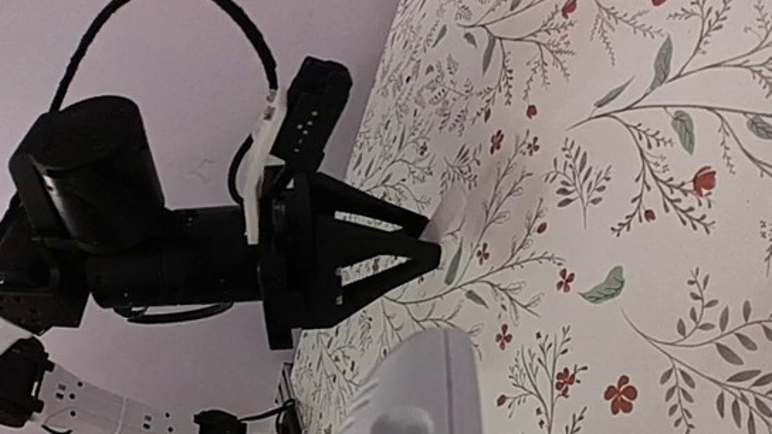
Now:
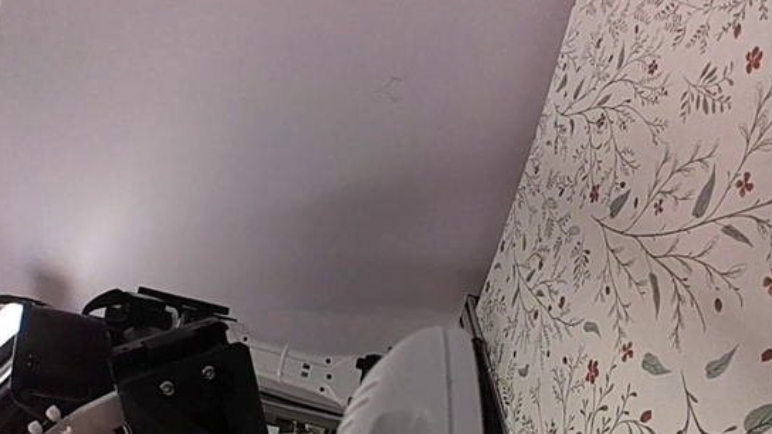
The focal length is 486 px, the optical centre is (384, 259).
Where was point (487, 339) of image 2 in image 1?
[300, 403]
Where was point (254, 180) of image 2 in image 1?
hidden
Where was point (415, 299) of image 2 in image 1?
[234, 370]
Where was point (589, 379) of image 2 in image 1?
hidden
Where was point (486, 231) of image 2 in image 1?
hidden
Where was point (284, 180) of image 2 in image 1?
hidden
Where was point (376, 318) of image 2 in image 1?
[200, 389]
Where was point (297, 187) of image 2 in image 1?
hidden
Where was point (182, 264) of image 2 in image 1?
hidden
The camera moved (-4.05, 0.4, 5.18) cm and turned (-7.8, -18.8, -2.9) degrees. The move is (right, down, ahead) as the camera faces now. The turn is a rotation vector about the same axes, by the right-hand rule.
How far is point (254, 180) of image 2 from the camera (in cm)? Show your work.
Match in image 1: hidden, so can't triangulate
Depth ≈ 71.1 cm
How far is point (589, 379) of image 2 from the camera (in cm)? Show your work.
Match in image 1: hidden, so can't triangulate
Depth ≈ 34.3 cm
